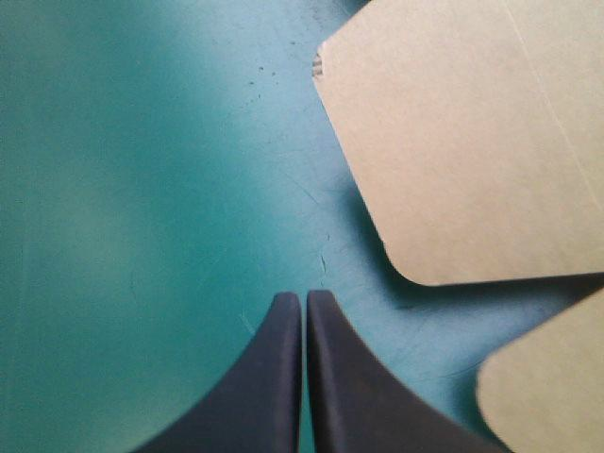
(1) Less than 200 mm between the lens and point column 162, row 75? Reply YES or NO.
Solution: NO
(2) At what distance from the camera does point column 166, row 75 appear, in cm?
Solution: About 33.6 cm.
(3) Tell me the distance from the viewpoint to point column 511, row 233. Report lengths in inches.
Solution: Looks like 7.1 in.
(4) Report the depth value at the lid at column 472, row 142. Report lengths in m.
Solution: Depth: 0.182 m.
